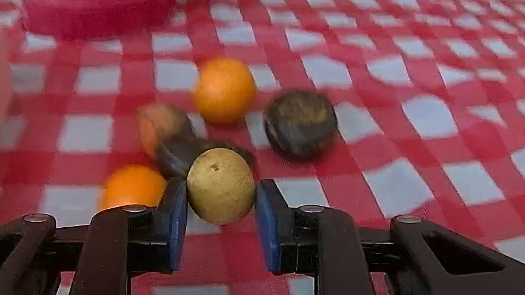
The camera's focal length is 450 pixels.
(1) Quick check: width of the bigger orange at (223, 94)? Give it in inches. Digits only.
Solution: 1.3
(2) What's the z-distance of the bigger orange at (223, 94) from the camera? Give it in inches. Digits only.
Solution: 9.9
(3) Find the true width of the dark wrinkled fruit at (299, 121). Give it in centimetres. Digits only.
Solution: 4.1
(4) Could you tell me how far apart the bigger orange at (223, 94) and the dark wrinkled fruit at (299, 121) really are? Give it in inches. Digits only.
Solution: 1.8
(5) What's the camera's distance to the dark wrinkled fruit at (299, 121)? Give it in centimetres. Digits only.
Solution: 23.6
